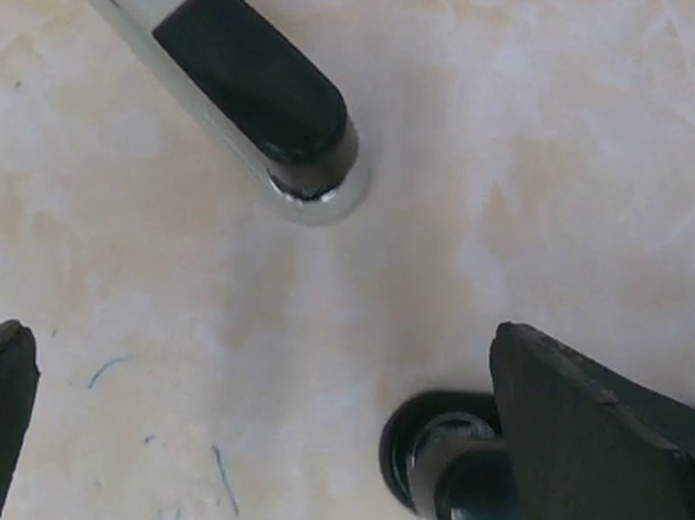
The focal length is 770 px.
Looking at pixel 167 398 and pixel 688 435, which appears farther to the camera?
pixel 167 398

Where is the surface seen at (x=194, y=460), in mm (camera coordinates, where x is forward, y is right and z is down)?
(259, -52, 68)

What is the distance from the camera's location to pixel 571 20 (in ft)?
0.883

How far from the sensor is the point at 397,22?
269 mm

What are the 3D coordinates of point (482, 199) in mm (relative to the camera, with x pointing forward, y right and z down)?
(265, 45, -21)

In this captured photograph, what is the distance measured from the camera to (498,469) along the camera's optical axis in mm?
200

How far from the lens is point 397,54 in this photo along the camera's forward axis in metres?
0.269

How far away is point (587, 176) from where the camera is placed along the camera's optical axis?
265 millimetres

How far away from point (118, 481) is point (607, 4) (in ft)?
0.770

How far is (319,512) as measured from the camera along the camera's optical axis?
25.8 centimetres

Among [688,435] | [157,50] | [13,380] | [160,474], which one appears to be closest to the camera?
[688,435]

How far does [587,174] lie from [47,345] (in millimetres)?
194

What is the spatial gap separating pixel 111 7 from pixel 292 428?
0.152m

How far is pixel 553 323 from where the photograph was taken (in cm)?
26.2

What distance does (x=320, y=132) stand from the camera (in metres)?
0.205

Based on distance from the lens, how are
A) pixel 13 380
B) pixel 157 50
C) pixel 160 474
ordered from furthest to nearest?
pixel 160 474, pixel 157 50, pixel 13 380

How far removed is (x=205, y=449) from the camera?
0.850 feet

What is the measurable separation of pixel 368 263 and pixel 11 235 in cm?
12.7

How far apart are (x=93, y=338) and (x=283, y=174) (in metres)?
0.098

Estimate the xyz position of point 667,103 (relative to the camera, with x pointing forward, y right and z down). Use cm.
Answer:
(26.7, 10.8, -5.3)

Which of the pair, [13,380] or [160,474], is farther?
[160,474]

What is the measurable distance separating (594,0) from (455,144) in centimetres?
7.0
